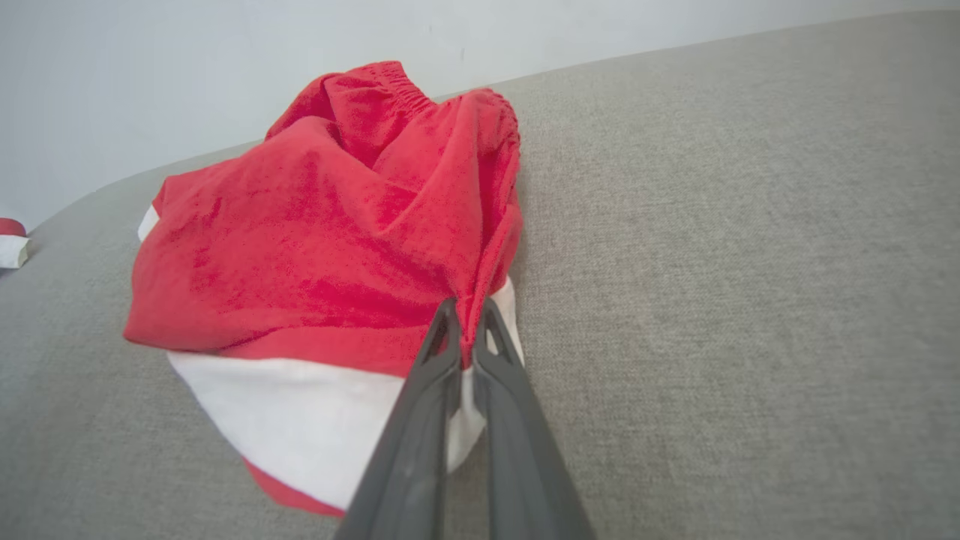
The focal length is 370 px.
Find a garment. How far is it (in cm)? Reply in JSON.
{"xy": [315, 238], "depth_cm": 13.8}
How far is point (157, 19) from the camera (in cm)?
49.3
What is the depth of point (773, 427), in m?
0.097
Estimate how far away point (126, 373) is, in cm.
16.2
